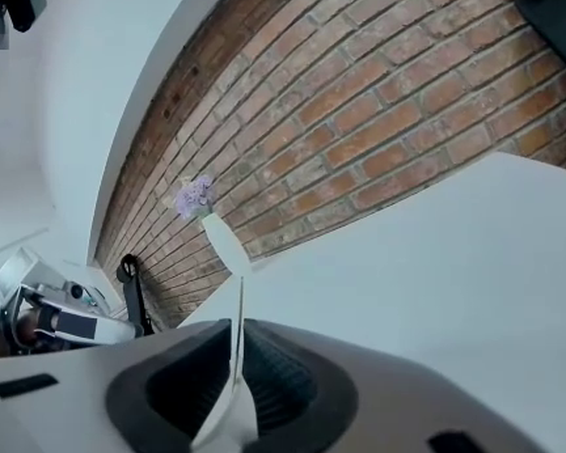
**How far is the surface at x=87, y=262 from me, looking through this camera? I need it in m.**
It's about 1.565m away.

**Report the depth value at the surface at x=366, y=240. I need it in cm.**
40.4cm.

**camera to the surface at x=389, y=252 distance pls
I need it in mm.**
Maybe 321mm.

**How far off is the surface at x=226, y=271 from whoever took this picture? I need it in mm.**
791mm, roughly.

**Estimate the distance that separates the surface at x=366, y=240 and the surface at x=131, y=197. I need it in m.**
Around 1.120m, point to point.

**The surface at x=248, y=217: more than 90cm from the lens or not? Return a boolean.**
false

